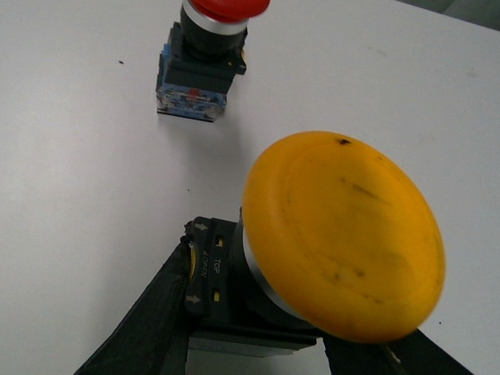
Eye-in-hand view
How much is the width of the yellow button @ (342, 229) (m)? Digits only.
0.038
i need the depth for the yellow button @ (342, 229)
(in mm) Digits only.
59
